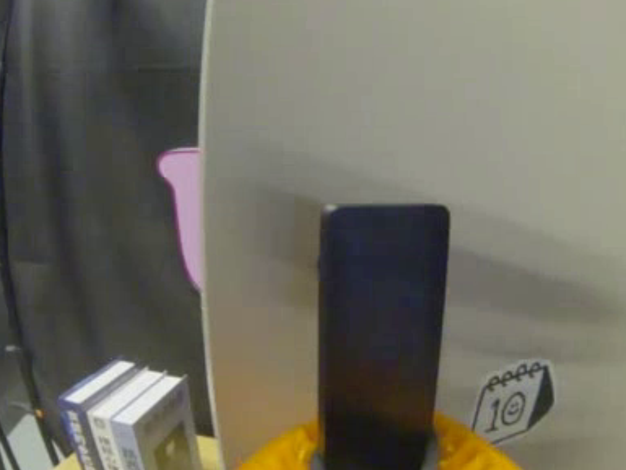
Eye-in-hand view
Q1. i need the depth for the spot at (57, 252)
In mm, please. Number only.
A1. 802

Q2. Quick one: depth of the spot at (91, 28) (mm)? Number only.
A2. 732

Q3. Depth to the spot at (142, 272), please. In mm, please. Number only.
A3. 779

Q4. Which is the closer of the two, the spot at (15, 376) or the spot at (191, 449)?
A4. spot at (191, 449)

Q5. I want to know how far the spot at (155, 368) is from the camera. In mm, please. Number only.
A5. 810

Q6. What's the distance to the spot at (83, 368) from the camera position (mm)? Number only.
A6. 843

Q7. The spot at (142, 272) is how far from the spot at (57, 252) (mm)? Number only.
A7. 163

